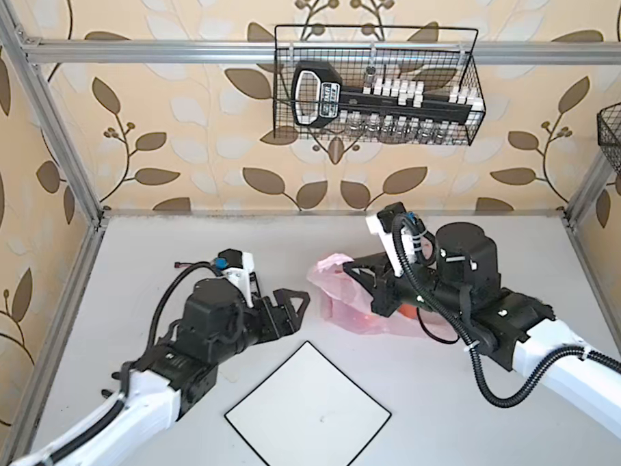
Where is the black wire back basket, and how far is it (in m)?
(340, 85), 0.840 m
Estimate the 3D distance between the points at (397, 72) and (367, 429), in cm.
67.0
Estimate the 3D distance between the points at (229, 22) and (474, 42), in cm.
44.3
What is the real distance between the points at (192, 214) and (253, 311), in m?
0.594
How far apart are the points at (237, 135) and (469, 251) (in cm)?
67.3
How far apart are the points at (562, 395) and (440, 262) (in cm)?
19.3
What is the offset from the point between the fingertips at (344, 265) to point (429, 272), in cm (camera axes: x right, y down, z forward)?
10.5, 1.0, -9.6
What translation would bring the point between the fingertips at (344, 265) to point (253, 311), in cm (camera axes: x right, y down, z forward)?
-13.4, 6.7, -3.1
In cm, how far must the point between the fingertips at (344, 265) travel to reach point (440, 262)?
18.5
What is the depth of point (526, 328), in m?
0.561
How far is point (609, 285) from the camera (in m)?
1.153
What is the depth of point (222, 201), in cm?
124.6
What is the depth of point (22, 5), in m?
0.897
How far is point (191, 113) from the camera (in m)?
1.056
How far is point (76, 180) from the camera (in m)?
1.182
